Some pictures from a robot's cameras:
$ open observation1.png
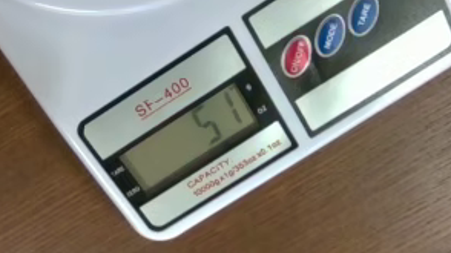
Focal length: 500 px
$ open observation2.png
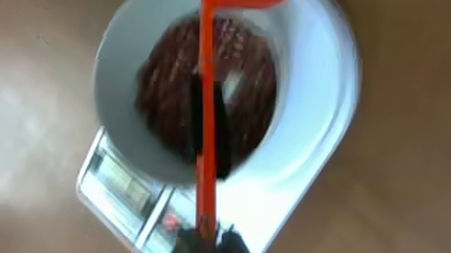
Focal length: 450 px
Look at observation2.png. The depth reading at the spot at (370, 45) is 288 millimetres.
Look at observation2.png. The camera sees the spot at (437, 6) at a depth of 272 millimetres.
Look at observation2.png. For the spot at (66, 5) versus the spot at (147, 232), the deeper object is the spot at (66, 5).
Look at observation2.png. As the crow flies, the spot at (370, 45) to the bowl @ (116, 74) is 163 millimetres.
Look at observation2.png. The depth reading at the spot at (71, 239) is 390 millimetres.
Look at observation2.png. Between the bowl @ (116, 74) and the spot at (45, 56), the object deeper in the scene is the spot at (45, 56).
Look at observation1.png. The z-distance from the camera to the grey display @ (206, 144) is 195 millimetres.
